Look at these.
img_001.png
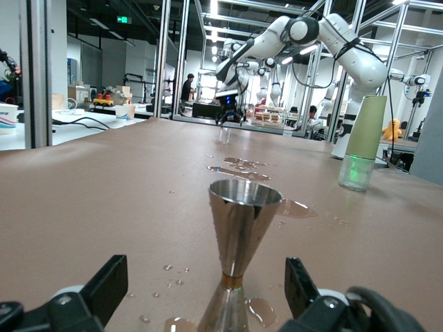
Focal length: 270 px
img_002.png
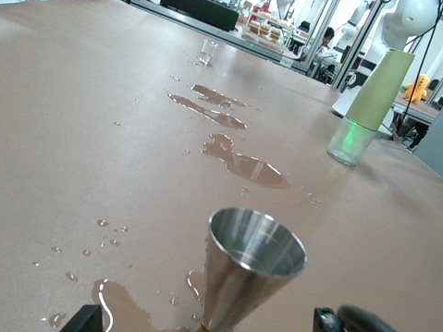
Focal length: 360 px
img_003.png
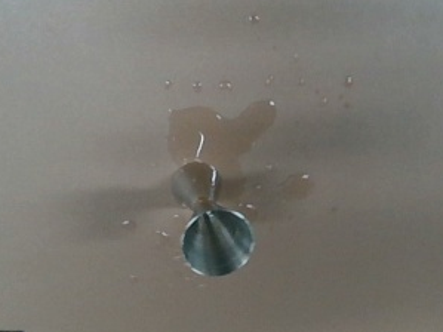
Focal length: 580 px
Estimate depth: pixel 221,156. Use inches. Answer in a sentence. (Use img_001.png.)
Pixel 221,156 is at a depth of 33.8 in.
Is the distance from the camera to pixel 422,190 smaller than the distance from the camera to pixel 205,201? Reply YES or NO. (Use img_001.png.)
NO
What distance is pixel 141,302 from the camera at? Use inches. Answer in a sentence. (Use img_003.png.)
The depth of pixel 141,302 is 20.1 in.
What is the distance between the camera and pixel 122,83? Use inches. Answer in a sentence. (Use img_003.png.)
Relative to the camera, pixel 122,83 sits at a depth of 17.7 in.
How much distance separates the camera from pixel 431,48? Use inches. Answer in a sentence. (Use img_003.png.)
Pixel 431,48 is at a depth of 19.0 in.
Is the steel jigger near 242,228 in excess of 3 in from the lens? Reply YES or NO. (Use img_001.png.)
YES
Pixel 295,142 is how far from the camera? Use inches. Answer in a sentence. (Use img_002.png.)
Pixel 295,142 is at a depth of 29.4 in.
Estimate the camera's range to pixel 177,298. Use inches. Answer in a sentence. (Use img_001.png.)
The estimated depth of pixel 177,298 from the camera is 9.2 in.
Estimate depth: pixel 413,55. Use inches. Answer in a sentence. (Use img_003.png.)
Relative to the camera, pixel 413,55 sits at a depth of 18.9 in.
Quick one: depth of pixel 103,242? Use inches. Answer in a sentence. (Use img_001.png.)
By my estimate, pixel 103,242 is 11.8 in from the camera.
